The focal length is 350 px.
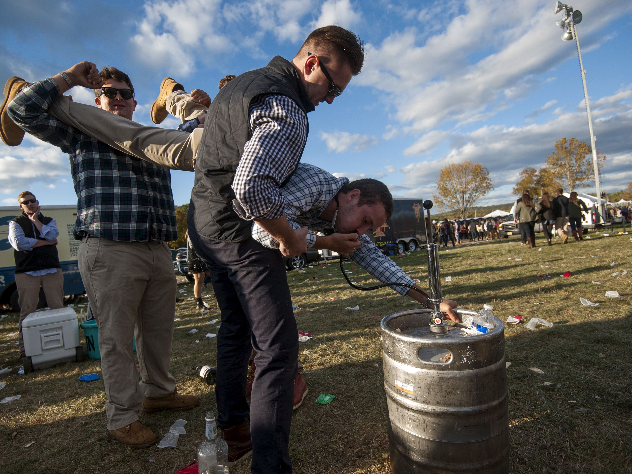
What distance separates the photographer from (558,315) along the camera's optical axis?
162 inches

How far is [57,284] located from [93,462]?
3.79 m

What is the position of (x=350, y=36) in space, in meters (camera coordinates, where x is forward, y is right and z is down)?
(1.68, 0.17, -0.97)

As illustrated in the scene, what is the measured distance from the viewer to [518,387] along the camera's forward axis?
8.36 feet

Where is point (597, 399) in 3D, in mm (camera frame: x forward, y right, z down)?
(2267, 1867, 1078)

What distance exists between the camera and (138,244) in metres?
2.36

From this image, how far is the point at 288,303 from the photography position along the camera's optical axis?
65.6 inches

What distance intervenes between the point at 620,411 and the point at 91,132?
373 centimetres

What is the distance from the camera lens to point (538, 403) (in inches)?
90.9

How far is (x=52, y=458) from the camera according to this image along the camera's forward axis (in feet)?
7.30

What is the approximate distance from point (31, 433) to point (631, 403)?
413cm

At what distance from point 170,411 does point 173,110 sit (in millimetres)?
2357

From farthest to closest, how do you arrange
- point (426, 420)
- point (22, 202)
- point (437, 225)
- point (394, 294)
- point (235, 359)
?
point (437, 225) > point (394, 294) > point (22, 202) > point (235, 359) > point (426, 420)

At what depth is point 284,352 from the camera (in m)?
1.60

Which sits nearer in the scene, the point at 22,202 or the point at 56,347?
the point at 56,347

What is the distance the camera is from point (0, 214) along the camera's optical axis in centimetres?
947

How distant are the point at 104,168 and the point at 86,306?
765 cm

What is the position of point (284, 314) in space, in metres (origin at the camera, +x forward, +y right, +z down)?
(1.62, -0.15, 0.36)

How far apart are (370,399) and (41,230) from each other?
5.02 meters

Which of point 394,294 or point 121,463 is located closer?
point 121,463

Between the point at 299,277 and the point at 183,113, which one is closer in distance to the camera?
the point at 183,113

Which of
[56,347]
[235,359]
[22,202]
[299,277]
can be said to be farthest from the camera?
[299,277]

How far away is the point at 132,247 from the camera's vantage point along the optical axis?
7.60 ft
